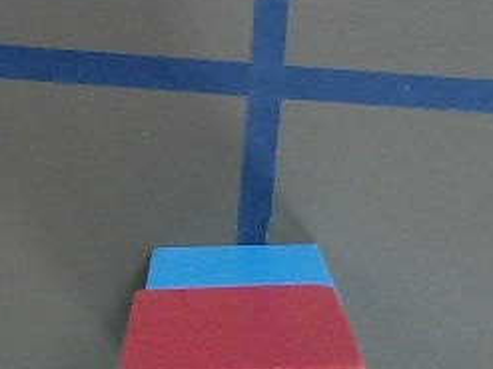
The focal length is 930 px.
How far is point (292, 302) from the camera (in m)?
0.222
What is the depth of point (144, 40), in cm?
27.2
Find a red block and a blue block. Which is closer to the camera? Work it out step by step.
Red block: at (266, 346), depth ≈ 19.7 cm
Blue block: at (204, 266), depth ≈ 26.3 cm
Compare the depths: 19.7 < 26.3
Closer: red block
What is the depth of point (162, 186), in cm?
27.8
